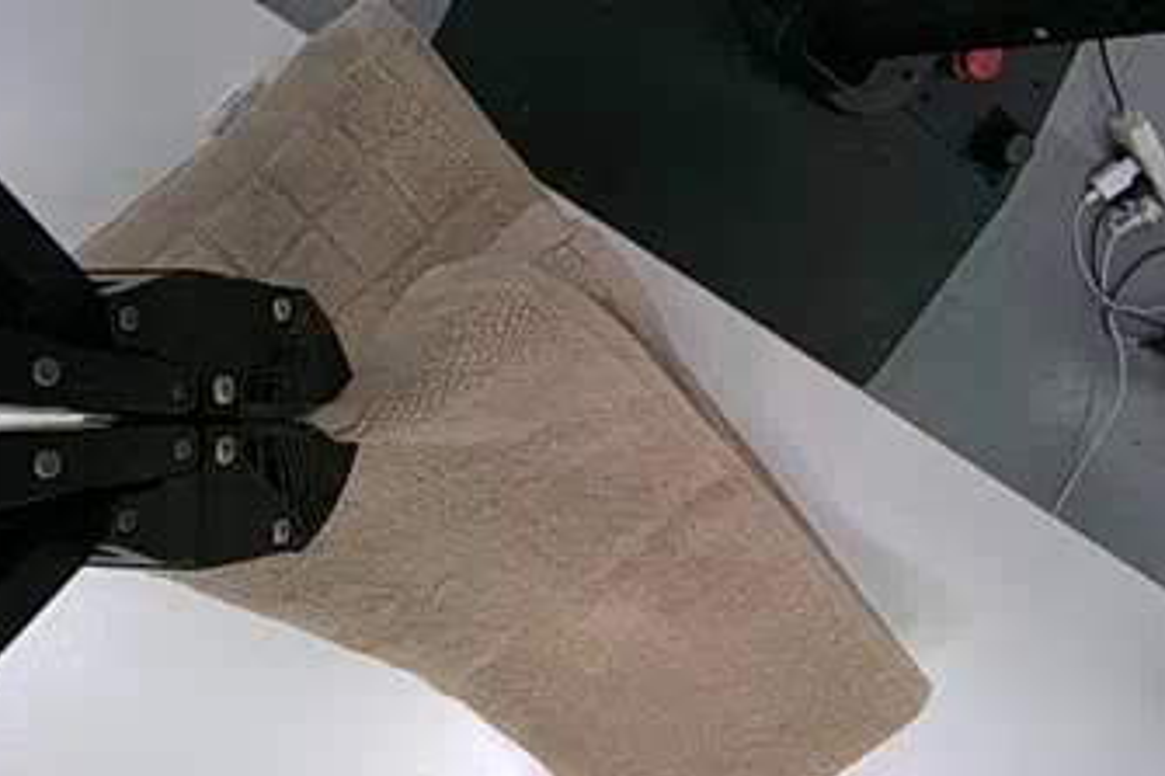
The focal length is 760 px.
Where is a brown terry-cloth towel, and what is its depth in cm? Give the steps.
Pixel: (627, 558)
Endpoints: (325, 635), (663, 335)
Apparent size = sqrt((663 - 325)**2 + (635 - 335)**2) = 452 px
Actual size ~ 18.4 cm
Distance from the camera = focal length * actual size / apparent size = 760 * 18.4 / 452 = 30.9 cm
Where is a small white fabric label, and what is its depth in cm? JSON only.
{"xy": [231, 106], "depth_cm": 25.4}
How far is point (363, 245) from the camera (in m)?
0.28
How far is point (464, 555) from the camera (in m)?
0.31
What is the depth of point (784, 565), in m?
0.34
